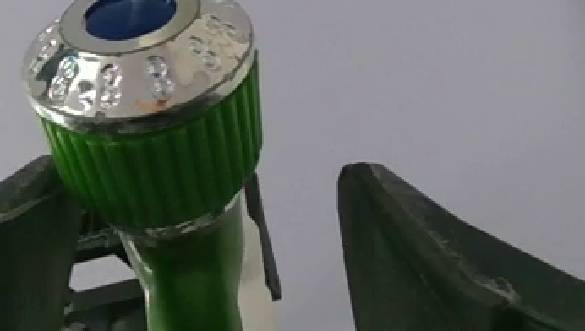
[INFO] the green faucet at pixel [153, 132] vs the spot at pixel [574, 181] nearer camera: green faucet at pixel [153, 132]
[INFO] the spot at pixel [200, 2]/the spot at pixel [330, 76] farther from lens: spot at pixel [330, 76]
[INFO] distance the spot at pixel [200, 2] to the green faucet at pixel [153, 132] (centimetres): 2.3
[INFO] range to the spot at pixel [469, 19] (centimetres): 80.3
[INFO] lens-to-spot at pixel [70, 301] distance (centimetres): 36.4
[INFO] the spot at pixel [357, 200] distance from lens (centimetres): 14.1
